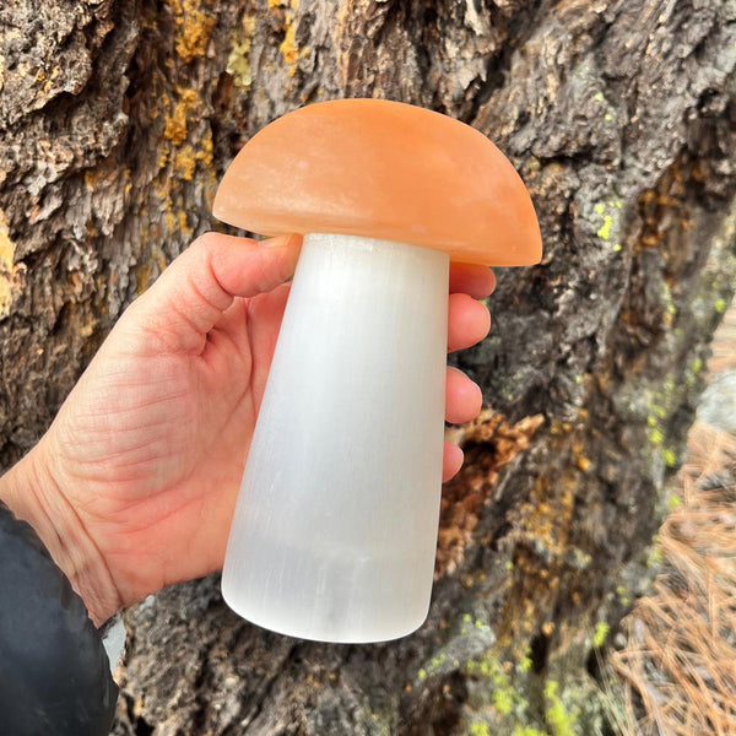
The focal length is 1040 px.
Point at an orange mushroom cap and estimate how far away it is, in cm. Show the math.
Location: (383, 183)
Edge pixels: (233, 161), (532, 205)
Apparent size = √((532 − 233)² + (205 − 161)²) = 302 px
Physical size ≈ 9.3 cm
Depth = focal length × physical size ÷ apparent size = 1040 × 9.3 ÷ 302 = 32.0 cm
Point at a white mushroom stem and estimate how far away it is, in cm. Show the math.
Location: (347, 448)
Edge pixels: (318, 639), (380, 242)
Apparent size = √((380 − 318)² + (639 − 242)²) = 402 px
Physical size ≈ 13.0 cm
Depth = focal length × physical size ÷ apparent size = 1040 × 13.0 ÷ 402 = 33.6 cm
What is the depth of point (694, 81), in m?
0.40
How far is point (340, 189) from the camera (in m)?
0.32
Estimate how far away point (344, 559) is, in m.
0.33
